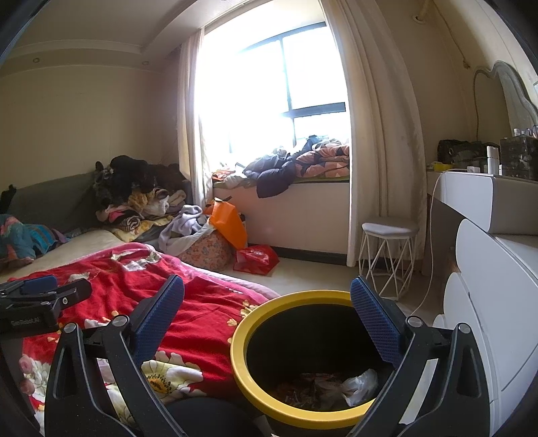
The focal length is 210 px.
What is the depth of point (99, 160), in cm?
175.7
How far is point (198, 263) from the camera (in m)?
1.542
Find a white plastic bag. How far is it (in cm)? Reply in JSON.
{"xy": [352, 387], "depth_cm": 23.1}
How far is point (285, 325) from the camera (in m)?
0.339
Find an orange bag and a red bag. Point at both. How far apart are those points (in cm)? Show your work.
Orange bag: pixel (225, 217), depth ≈ 164.6 cm
Red bag: pixel (258, 260), depth ≈ 158.5 cm
Offset in the image plane ≈ 43.1 cm
Depth offset = 164.6 − 158.5 = 6.1 cm
Straight-line distance = √(offset in the image plane² + depth offset²) = √(43.1² + 6.1²) = 43.5 cm
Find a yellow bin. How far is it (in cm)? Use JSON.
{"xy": [305, 331], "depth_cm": 35.0}
